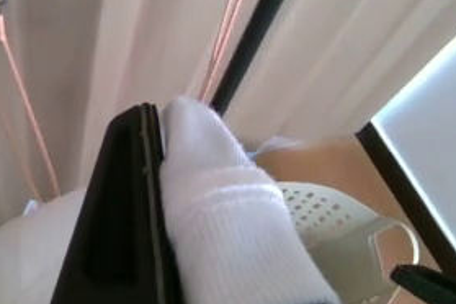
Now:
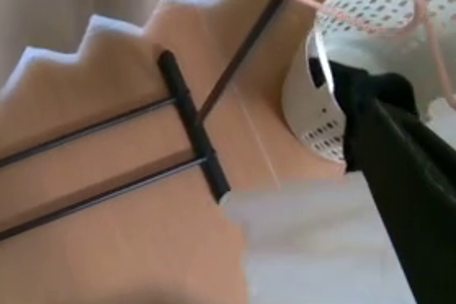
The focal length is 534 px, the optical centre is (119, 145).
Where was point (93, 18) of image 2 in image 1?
[31, 203]
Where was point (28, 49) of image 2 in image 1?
out of view
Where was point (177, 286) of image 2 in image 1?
out of view
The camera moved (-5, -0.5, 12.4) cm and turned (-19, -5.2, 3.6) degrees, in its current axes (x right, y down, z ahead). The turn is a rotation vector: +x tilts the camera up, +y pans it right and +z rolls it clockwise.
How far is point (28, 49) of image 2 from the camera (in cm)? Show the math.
Match in image 1: out of view, so can't triangulate
Depth: about 131.8 cm
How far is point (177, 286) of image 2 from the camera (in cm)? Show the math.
Match in image 1: out of view, so can't triangulate
Depth: about 119.0 cm
